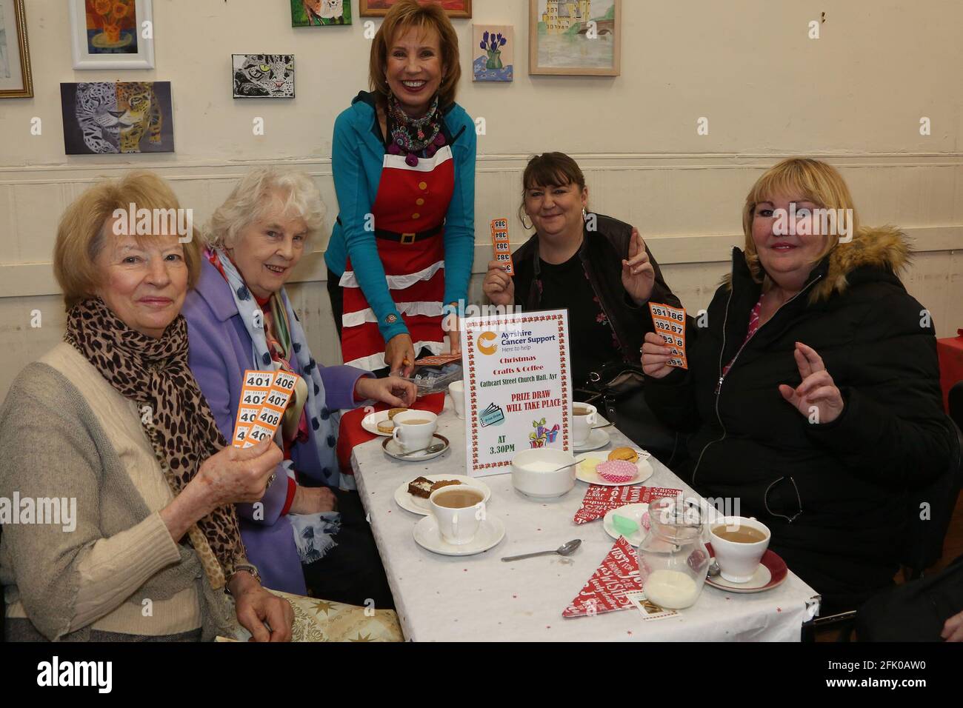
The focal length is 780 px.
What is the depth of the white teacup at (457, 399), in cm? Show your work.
Edges: (456, 380), (460, 418)
Actual size ≈ 11.2 cm
Apparent size = √((460 − 456)² + (418 − 380)²) = 38 px
Distance = focal length × actual size ÷ apparent size = 780 × 11.2 ÷ 38 = 229.9 cm
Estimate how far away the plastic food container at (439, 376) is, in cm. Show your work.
Edges: (410, 380), (462, 374)
Actual size ≈ 17.3 cm
Apparent size = √((462 − 410)² + (380 − 374)²) = 52 px
Distance = focal length × actual size ÷ apparent size = 780 × 17.3 ÷ 52 = 259.5 cm
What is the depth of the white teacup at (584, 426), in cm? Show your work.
Edges: (580, 402), (580, 444)
Actual size ≈ 10.8 cm
Apparent size = 444 − 402 = 42 px
Distance = focal length × actual size ÷ apparent size = 780 × 10.8 ÷ 42 = 200.6 cm
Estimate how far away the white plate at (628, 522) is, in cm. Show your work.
Edges: (602, 524), (649, 524)
Actual size ≈ 9.4 cm
Apparent size = 649 − 602 = 47 px
Distance = focal length × actual size ÷ apparent size = 780 × 9.4 ÷ 47 = 156.0 cm
